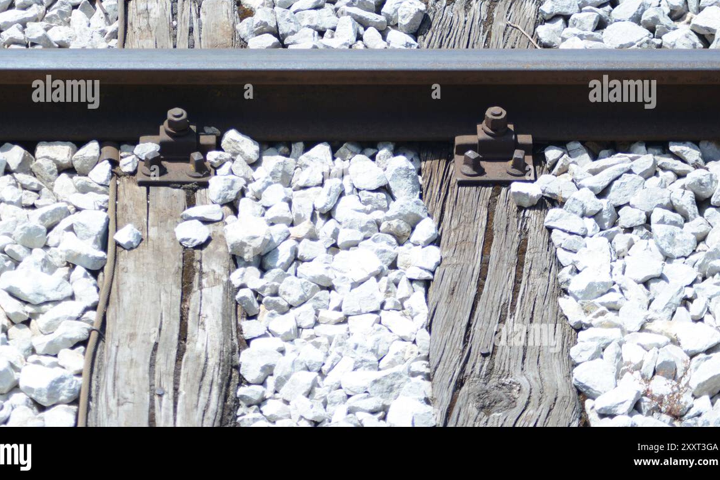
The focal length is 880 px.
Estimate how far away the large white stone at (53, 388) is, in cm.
273.8
